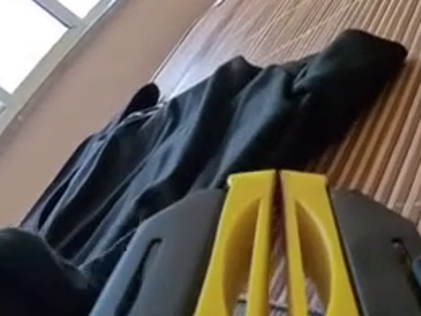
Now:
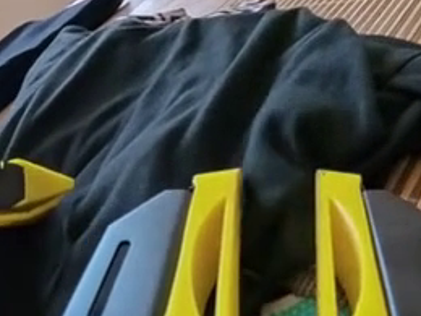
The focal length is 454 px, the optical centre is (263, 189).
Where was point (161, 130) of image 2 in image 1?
[131, 205]
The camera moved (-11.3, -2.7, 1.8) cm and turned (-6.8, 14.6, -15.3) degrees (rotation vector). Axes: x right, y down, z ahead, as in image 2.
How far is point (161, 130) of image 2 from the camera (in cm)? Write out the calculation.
Same point in image 1: (131, 205)
Lens distortion: small
With the camera's turn undone = (131, 205) rotated by (6.8, -14.6, 15.3) degrees = (0, 93)
Shift in x = 0 - 161 = -161 px
Pixels from centre = 0 - 263 = -263 px
Depth = (focal length · move right - pixels from centre · move ahead) / shift = (454 · (-11.3) - (-263) · 1.8) / (-161) = (-5130.2 - (-473.4)) / (-161) = -4656.8 / (-161) = 28.9 cm
